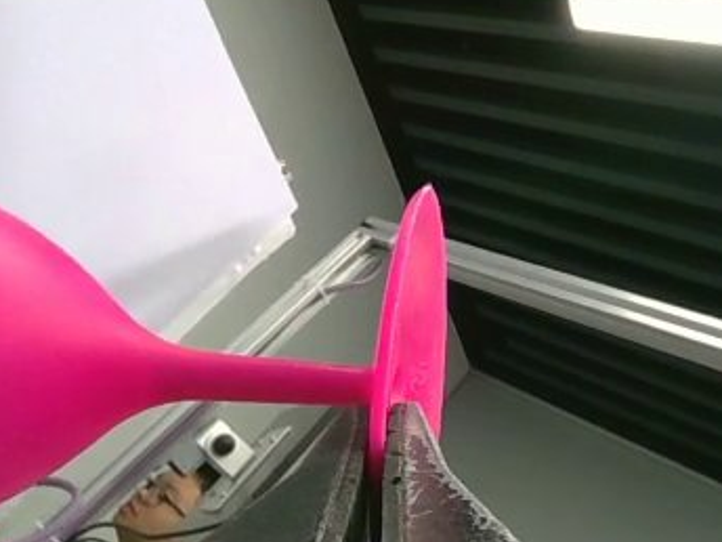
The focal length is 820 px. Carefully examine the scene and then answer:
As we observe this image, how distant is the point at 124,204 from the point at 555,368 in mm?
2635

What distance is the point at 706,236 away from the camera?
2214 mm

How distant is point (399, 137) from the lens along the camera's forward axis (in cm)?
298.2

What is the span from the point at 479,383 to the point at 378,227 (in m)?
2.759

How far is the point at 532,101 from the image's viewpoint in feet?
7.903

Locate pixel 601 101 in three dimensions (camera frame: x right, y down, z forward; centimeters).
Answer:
(67.2, -47.1, 223.6)

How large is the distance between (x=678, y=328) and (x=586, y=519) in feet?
8.082

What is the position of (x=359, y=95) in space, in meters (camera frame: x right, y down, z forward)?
(0.001, -0.614, 2.885)

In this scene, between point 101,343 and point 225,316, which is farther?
point 225,316

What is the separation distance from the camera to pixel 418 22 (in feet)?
8.135

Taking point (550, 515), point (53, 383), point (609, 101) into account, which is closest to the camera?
point (53, 383)

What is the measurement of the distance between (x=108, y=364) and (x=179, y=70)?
0.793 m

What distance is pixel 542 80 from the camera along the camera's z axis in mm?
2264

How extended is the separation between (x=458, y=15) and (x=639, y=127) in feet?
1.990

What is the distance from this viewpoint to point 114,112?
84.8 cm

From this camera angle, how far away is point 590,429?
3.257 m

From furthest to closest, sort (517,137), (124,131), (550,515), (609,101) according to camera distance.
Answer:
(550,515)
(517,137)
(609,101)
(124,131)

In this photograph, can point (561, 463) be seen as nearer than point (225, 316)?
No

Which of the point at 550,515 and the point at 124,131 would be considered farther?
the point at 550,515

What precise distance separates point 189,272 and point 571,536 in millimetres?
2333

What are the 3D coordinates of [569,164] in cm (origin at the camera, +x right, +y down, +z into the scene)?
(62.6, -31.7, 240.5)

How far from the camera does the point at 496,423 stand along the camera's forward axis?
3.406 metres

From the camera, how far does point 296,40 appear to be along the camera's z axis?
2.636 meters
